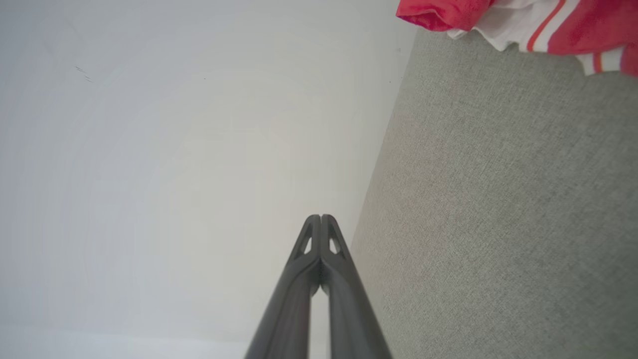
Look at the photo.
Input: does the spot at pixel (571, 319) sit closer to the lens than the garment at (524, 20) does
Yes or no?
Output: Yes
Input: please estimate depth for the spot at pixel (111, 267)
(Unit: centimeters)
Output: 71.4 cm
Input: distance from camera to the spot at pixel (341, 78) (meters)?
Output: 0.556 m
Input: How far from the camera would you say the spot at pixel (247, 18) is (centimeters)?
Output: 48.1 cm
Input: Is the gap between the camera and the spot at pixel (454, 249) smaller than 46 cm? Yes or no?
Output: Yes
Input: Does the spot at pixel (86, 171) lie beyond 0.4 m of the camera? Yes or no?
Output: Yes
